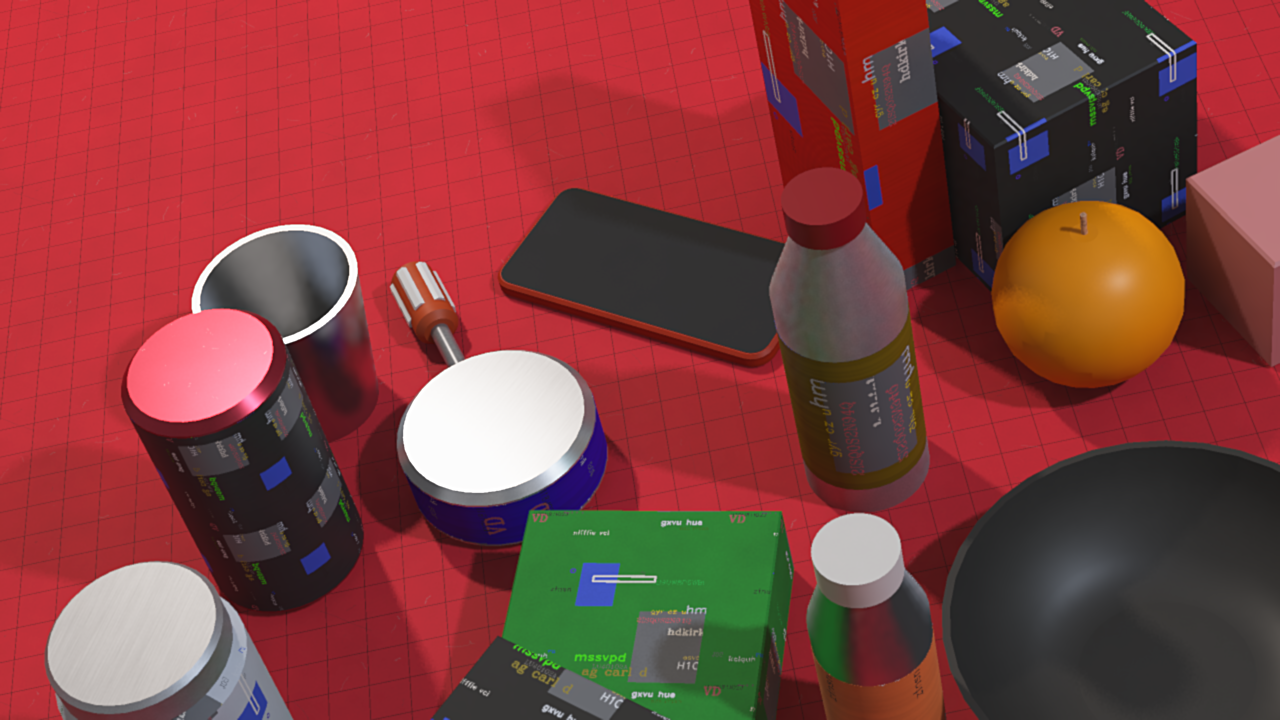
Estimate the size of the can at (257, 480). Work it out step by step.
Actual size ≈ 13.2 cm
Endpoints: (177, 320), (317, 600)
Size in pixels = √((317 - 177)² + (600 - 320)²) = 313 px
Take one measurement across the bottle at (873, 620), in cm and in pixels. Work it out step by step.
Actual size ≈ 4.2 cm
Endpoints: (808, 630), (929, 612)
Size in pixels = √((929 - 808)² + (630 - 612)²) = 122 px
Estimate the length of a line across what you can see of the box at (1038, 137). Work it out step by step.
Actual size ≈ 10.9 cm
Endpoints: (943, 148), (1196, 119)
Size in pixels = √((1196 - 943)² + (148 - 119)²) = 255 px
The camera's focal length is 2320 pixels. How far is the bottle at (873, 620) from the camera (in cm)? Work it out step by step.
Distance = focal length · actual size / size in pixels = 2320 · 4.2 / 122 = 79.9 cm
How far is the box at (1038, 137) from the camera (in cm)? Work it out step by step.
Distance = focal length · actual size / size in pixels = 2320 · 10.9 / 255 = 99.2 cm
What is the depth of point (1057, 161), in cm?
95.4
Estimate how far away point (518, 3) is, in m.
1.205
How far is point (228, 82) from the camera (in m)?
1.205
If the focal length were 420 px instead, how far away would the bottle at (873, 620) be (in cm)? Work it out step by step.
Distance = focal length · actual size / size in pixels = 420 · 4.2 / 122 = 14.5 cm
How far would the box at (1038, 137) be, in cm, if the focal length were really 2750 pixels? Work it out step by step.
Distance = focal length · actual size / size in pixels = 2750 · 10.9 / 255 = 117.5 cm
